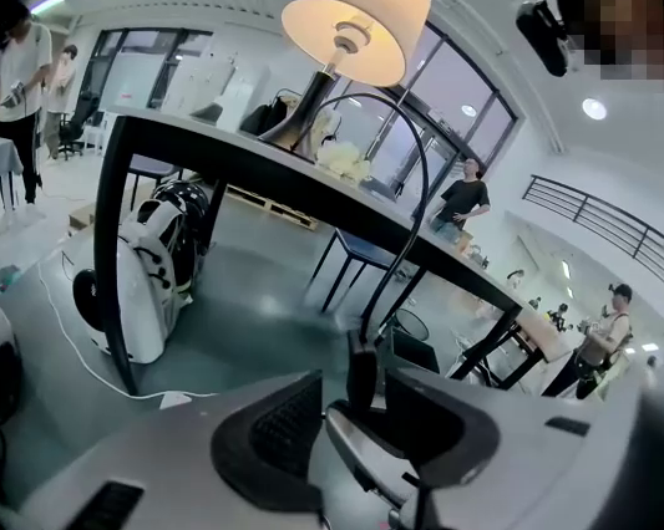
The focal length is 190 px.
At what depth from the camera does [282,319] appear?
3.189 feet

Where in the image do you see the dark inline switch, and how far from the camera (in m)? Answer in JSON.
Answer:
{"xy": [359, 366], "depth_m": 0.112}

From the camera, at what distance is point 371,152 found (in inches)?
125.94

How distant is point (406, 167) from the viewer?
3.379 metres

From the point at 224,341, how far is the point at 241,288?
358 millimetres

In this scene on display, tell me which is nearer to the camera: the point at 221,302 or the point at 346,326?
the point at 221,302

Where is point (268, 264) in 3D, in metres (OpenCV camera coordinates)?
(-0.451, -0.007, 1.324)

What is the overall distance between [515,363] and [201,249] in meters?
3.628

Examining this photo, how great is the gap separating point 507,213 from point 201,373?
239.03 inches

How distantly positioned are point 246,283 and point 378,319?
94.7cm

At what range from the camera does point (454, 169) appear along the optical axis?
3.428 meters

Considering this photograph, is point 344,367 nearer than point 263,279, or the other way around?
point 344,367

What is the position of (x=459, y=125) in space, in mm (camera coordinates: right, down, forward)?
(2514, -2985, 2919)

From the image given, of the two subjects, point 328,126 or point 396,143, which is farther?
point 396,143

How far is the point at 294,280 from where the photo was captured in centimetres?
130.1

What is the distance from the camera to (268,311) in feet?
3.190

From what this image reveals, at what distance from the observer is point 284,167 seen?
18.7 centimetres

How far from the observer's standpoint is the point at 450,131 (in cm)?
298.7
